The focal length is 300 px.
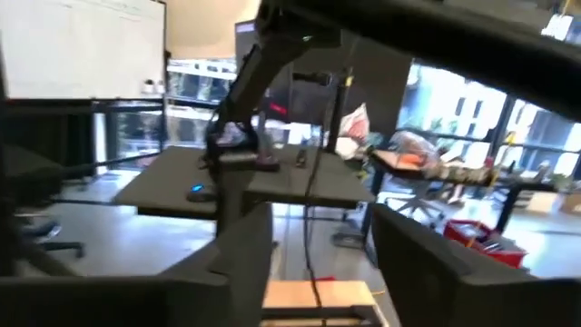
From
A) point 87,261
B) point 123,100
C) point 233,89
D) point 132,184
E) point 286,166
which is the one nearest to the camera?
point 233,89

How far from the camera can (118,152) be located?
2940 mm

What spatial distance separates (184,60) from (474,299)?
3215 mm

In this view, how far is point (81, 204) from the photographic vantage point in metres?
2.439

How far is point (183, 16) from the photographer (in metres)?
2.734

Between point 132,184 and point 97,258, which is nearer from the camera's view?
point 132,184

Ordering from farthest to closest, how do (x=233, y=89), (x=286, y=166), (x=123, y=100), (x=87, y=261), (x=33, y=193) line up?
(x=123, y=100), (x=33, y=193), (x=87, y=261), (x=286, y=166), (x=233, y=89)

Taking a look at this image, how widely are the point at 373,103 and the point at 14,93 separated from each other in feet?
10.067

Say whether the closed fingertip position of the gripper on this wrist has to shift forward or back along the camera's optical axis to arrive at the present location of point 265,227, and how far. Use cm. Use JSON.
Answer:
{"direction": "back", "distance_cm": 2.4}

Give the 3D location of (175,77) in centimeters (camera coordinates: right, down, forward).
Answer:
(-120.1, -86.7, 291.7)

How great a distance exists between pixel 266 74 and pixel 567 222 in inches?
195.16

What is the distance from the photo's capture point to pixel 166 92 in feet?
9.443

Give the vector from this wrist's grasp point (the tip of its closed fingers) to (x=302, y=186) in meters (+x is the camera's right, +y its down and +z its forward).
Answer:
(0.011, 0.051, 0.818)

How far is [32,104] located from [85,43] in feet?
1.872

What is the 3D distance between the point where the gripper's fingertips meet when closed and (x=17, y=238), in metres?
0.596

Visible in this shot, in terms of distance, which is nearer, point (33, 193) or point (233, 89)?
point (233, 89)

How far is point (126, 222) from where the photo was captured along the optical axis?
2301mm

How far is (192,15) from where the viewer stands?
2745 millimetres

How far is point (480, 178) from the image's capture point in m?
2.188

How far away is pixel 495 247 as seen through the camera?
2.474m

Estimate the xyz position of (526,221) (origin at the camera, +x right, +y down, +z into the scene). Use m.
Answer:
(2.868, 0.706, 3.620)

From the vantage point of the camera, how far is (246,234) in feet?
0.250

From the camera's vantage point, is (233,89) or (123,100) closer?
(233,89)

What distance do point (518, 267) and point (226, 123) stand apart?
9.902 ft

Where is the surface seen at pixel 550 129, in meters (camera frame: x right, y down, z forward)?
(3.379, -0.466, 3.855)

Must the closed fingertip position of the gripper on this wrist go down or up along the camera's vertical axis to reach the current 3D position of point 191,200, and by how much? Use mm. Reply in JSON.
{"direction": "down", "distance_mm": 88}

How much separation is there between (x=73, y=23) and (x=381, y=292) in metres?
2.883
